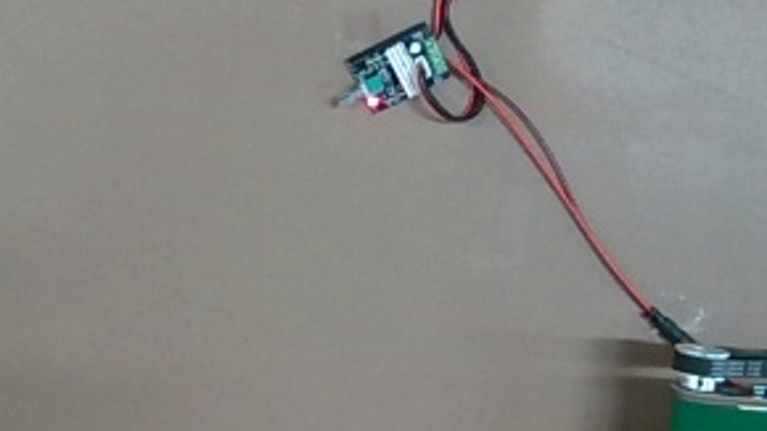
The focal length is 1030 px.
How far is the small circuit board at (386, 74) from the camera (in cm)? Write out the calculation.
Actual size ≈ 6.4 cm
Endpoints: (338, 99), (440, 48)
Apparent size = √((440 - 338)² + (99 - 48)²) = 114 px
Depth = focal length · actual size / apparent size = 1030 · 6.4 / 114 = 57.8 cm
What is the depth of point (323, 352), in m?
0.601
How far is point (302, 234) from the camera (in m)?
0.594
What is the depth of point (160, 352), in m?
0.598
